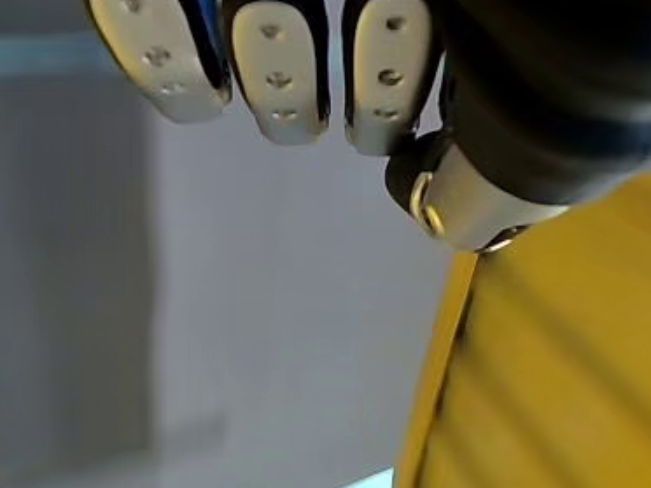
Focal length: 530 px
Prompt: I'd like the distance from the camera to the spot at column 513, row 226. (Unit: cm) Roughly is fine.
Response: It's 9 cm away.

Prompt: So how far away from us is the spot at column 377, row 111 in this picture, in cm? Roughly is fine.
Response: It's roughly 9 cm from the lens.

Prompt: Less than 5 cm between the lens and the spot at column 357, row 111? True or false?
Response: False

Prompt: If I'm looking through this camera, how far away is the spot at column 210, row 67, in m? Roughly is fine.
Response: The spot at column 210, row 67 sits about 0.09 m away.

